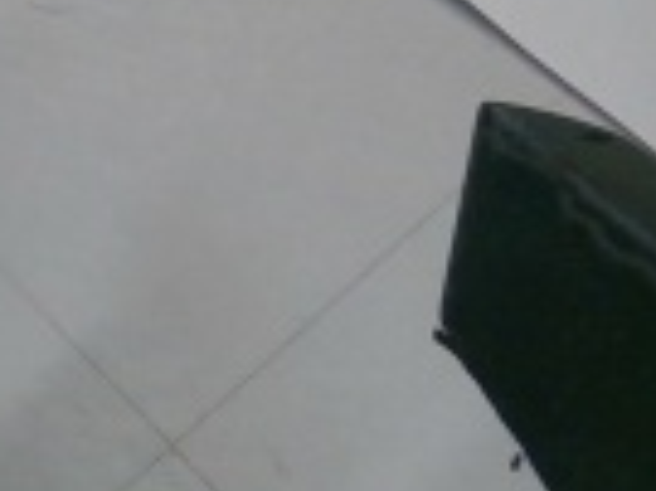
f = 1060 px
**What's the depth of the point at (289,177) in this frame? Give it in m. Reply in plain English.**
Close to 0.178m.

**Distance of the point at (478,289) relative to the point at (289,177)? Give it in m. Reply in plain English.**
They're about 0.071m apart.

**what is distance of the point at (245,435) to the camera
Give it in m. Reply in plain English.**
Around 0.151m.

